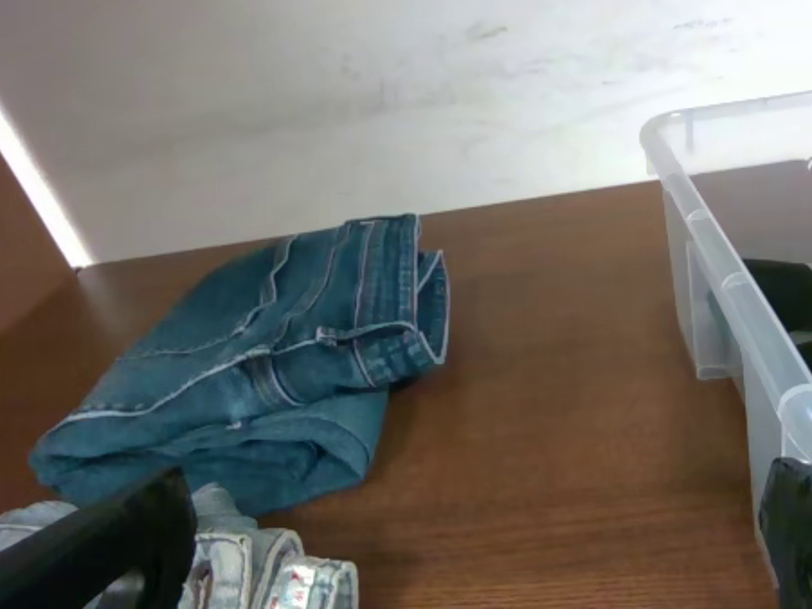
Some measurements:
Which way should the end effector shift to line up with the container at x=798, y=170, left or right?
Answer: It's right for the container at x=798, y=170.
How far in front of the tool tip does the container at x=798, y=170 sit along the gripper's pointing direction, ignoring sideways offset?
Answer: Approx. 27.4 cm.
